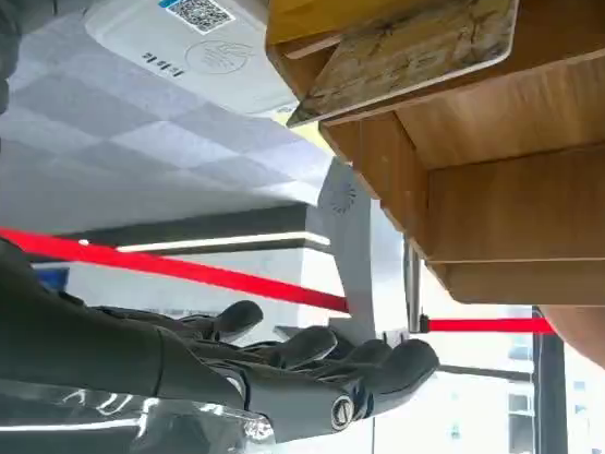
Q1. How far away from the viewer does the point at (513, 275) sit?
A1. roughly 0.24 metres

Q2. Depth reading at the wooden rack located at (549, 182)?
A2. roughly 0.22 metres

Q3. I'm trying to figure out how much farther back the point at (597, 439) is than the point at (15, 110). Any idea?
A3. roughly 0.70 metres

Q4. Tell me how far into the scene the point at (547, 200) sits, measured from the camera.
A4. roughly 0.22 metres

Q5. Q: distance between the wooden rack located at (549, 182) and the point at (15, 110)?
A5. roughly 2.61 metres

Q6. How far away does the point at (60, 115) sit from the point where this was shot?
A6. roughly 2.29 metres

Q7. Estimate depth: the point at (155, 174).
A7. roughly 3.14 metres

